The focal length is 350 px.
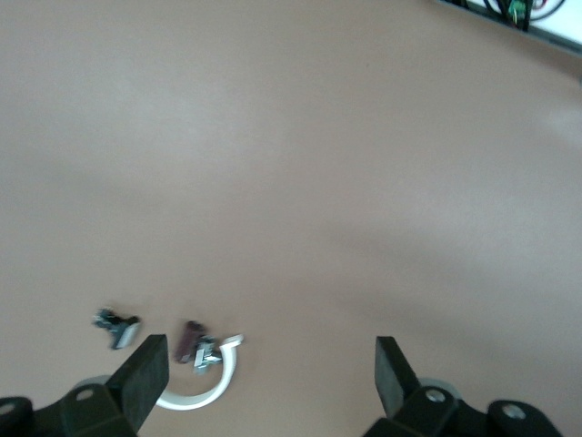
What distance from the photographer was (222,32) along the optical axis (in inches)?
20.11

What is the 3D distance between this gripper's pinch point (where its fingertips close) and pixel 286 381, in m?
0.46

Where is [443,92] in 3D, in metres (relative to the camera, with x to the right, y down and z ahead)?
(0.220, -0.191, 0.516)

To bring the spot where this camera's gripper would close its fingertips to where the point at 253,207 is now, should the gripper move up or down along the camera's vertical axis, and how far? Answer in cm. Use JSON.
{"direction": "up", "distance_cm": 8.6}

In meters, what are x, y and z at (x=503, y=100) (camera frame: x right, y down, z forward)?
(0.309, -0.179, 0.515)

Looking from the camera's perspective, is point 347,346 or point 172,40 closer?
point 172,40

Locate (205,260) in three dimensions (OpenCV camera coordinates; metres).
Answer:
(-0.140, 0.060, 0.554)

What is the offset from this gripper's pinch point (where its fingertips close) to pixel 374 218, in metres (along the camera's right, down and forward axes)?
(0.133, -0.068, 0.376)

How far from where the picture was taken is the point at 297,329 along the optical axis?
0.56 metres

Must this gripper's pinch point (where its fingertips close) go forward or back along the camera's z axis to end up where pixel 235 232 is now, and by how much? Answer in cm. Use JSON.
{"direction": "forward", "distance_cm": 38.3}

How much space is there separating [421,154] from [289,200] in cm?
21.0

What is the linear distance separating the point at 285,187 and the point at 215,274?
17.5 cm

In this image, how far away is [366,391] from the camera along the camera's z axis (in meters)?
0.58

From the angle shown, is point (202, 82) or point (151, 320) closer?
point (202, 82)

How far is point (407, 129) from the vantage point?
523 mm

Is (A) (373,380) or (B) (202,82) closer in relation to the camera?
(B) (202,82)

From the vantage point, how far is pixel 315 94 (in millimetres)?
519

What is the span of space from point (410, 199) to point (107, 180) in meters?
0.47

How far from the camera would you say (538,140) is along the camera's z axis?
52.2cm

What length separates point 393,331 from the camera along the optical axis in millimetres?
563

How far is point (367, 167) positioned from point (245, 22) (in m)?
0.28

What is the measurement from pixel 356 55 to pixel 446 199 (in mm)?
253

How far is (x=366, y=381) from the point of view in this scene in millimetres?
574

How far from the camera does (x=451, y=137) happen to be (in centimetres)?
52.3

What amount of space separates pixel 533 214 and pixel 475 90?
0.684 ft
